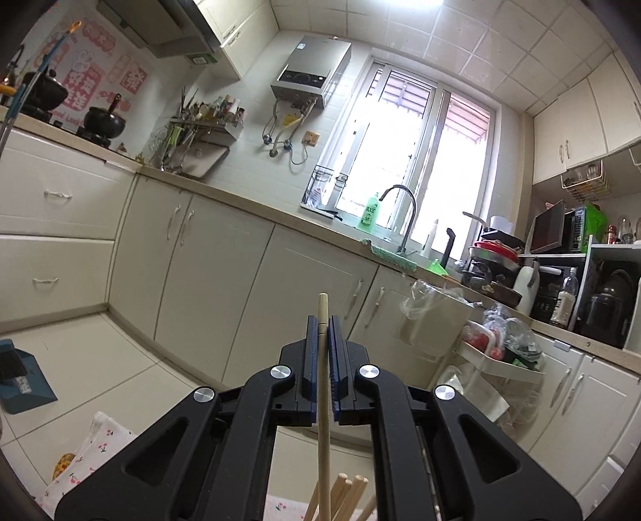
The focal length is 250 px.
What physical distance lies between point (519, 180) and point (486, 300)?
111.3 centimetres

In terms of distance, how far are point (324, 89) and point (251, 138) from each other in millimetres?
549

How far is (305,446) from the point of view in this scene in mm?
767

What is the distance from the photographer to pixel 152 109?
117.6 cm

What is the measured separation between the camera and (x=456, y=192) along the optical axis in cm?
140.8

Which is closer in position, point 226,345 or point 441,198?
point 226,345

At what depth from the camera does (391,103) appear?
1461mm

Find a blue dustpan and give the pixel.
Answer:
(20, 381)

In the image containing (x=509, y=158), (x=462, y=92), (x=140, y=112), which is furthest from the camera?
(x=462, y=92)

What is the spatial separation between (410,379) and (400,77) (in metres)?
1.98

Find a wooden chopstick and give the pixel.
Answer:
(323, 385)

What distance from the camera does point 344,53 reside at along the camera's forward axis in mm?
1166

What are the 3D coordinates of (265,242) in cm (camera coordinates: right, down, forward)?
(-18.0, -6.2, 83.0)

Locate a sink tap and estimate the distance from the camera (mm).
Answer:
[413, 212], 1186 mm

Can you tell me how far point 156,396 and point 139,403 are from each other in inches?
3.62

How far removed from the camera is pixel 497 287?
784 millimetres

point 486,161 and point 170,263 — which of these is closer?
point 170,263

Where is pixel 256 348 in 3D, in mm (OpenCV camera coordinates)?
(-226, 320, 841)

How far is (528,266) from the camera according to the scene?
0.88 meters

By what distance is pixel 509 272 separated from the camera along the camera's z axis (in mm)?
937
